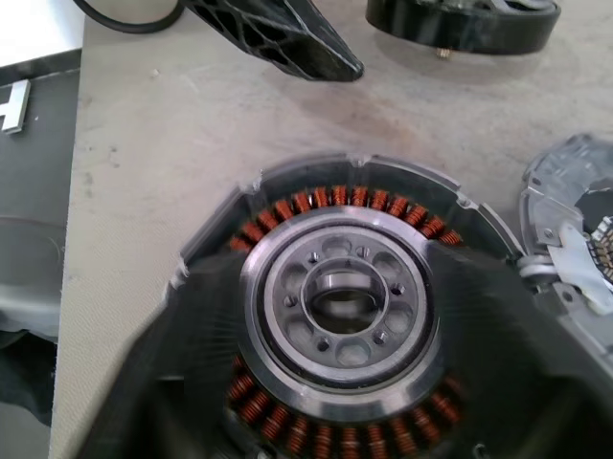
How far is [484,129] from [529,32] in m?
0.042

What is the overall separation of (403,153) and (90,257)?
0.377ft

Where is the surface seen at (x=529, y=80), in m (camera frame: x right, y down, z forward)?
(0.090, -0.059, 0.147)

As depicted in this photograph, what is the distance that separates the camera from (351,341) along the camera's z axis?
87 millimetres

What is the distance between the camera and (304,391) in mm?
82

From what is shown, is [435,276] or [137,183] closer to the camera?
[435,276]

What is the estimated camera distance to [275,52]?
11.2 centimetres

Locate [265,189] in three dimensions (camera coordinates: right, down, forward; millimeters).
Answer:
(-11, -11, 108)

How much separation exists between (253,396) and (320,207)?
0.168ft

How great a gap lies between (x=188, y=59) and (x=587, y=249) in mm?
173

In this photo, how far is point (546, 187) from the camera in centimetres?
10.0

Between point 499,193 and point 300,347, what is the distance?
0.085 m

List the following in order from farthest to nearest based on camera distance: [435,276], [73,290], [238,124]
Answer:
[238,124]
[73,290]
[435,276]

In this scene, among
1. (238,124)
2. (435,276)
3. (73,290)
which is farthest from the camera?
(238,124)

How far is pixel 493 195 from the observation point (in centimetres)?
12.3

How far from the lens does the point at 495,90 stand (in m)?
0.147

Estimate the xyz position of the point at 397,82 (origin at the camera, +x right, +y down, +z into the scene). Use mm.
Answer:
(39, -61, 155)

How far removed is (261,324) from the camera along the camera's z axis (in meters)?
0.090

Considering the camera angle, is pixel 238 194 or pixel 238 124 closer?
pixel 238 194

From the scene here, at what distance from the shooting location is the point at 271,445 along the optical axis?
0.261 ft

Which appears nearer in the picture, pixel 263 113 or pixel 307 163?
pixel 307 163

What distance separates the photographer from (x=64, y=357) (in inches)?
4.24

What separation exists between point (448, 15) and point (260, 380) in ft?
0.461
